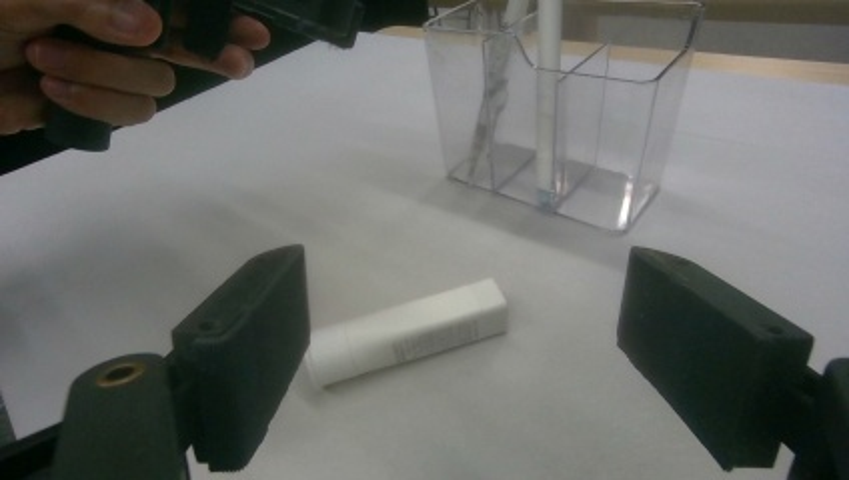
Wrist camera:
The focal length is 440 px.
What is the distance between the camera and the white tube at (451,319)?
18.7 centimetres
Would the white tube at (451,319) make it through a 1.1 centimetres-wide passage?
no
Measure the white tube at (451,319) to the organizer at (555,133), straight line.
11.2 centimetres
